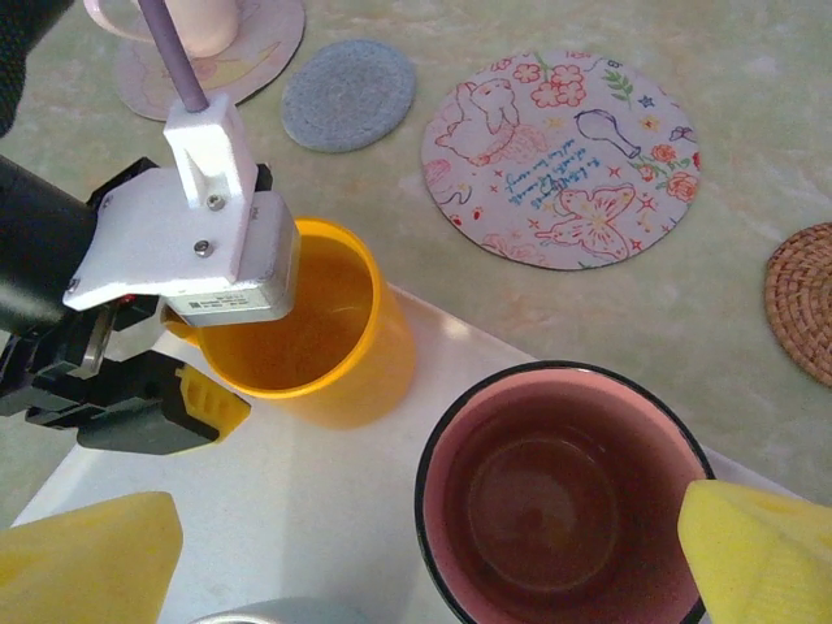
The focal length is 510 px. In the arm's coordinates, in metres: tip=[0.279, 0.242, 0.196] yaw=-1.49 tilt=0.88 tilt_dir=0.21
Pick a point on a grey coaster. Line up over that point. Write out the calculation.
Grey coaster: pixel (349, 91)
Where the gripper would land: (486, 534)
Offset right in the image ≈ -0.081 m
Offset up in the image ≈ 0.310 m
Image right, in the arm's axes = (cos(yaw), sin(yaw)) = (cos(-1.49), sin(-1.49)) = (0.081, -0.997)
Image up, in the arm's axes = (-sin(yaw), cos(yaw)) = (0.997, 0.081)
Move = offset right * image right + offset up * image up = -0.081 * (0.081, -0.997) + 0.310 * (0.997, 0.081) = (0.303, 0.106) m
New position = tip + move = (0.279, 0.242) + (0.303, 0.106) = (0.582, 0.348) m
Length of the move = sqrt(0.303^2 + 0.106^2) = 0.321 m
Lined up already (within 0.02 m)? 0.321 >= 0.02, so no
